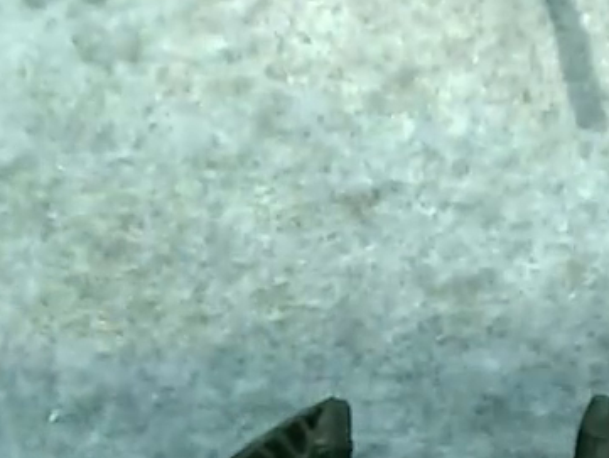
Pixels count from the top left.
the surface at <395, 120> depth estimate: 12.9 cm
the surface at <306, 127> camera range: 13.1 cm
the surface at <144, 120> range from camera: 13.5 cm
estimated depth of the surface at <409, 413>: 12.2 cm
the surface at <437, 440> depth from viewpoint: 12.1 cm
